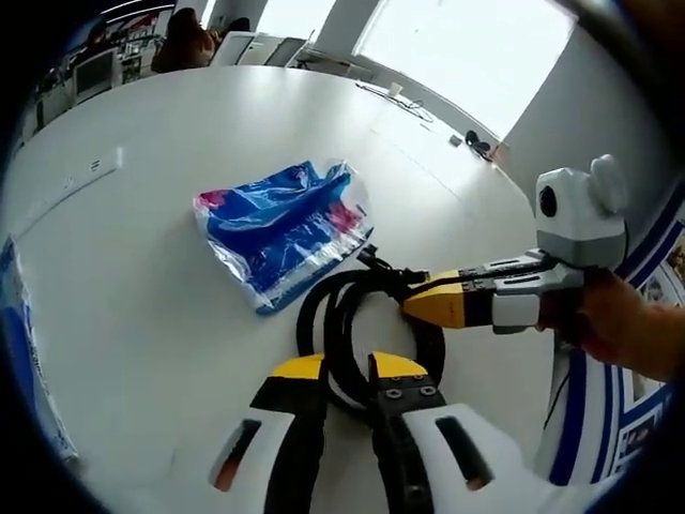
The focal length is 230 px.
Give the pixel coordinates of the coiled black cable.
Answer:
(340,321)

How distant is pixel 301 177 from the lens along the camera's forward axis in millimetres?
204

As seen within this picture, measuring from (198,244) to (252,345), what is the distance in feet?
0.272

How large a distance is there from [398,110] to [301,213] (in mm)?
832

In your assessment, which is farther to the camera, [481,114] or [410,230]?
[481,114]

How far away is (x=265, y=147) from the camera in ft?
0.793

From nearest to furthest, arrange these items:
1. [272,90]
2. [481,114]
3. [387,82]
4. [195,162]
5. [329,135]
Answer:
[195,162] → [329,135] → [272,90] → [481,114] → [387,82]

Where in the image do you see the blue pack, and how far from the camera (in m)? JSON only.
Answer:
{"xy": [284, 227], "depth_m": 0.153}

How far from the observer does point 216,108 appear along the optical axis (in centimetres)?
26.8

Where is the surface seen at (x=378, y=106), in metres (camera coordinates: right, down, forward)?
(0.101, -0.509, 0.644)

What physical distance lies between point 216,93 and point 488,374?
0.620m

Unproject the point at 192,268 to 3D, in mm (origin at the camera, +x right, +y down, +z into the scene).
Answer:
(-106, 8, 127)

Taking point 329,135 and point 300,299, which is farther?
point 329,135

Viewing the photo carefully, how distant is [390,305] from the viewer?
0.571ft

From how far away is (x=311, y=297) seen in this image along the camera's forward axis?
14.8 cm

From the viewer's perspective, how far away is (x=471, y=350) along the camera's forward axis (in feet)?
0.585

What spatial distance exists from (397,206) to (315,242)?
0.456 feet

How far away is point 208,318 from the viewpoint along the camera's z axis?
114 millimetres

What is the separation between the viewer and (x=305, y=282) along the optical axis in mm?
153
